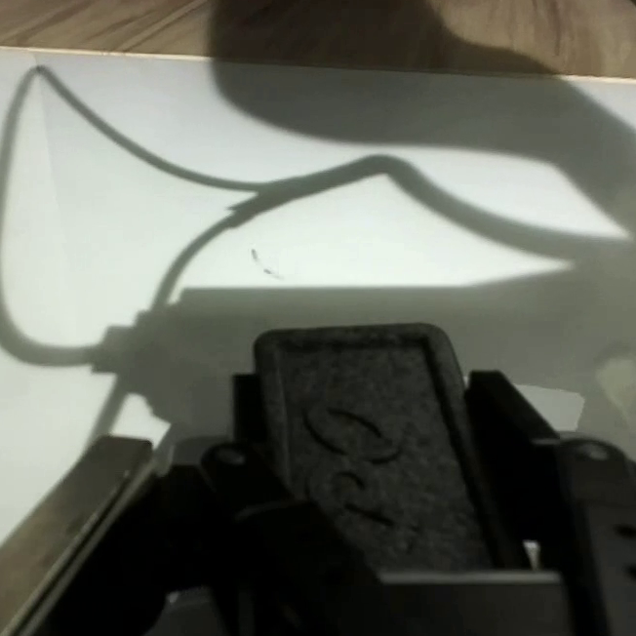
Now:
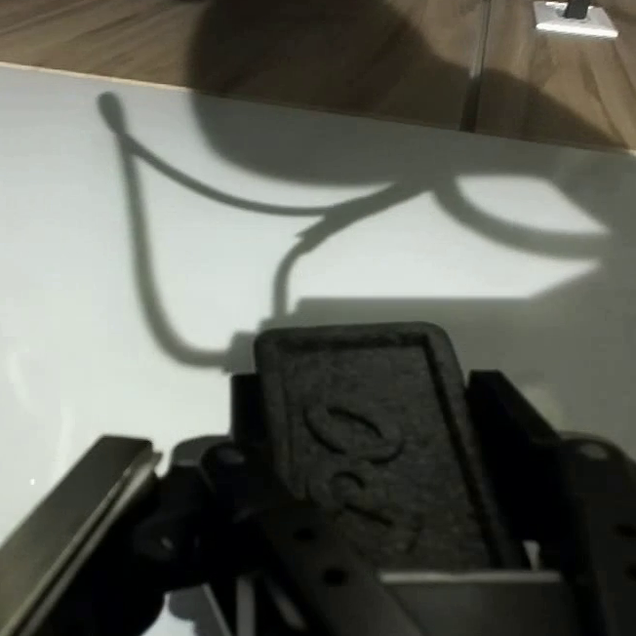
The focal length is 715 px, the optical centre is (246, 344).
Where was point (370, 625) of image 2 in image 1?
on the gripper
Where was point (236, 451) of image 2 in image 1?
on the gripper
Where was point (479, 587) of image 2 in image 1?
on the gripper
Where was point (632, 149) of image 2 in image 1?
out of view
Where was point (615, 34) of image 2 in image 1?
out of view
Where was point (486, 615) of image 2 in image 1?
on the gripper
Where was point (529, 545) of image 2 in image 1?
on the gripper
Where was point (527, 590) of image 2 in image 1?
on the gripper
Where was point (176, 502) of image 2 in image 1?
on the gripper
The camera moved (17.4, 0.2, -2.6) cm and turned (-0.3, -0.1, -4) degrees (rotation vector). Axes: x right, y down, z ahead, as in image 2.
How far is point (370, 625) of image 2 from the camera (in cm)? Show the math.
Match in image 1: it moves with the camera, so can't triangulate
Depth ≈ 7.7 cm
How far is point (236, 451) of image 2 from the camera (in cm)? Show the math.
Match in image 1: it moves with the camera, so can't triangulate
Depth ≈ 12.3 cm
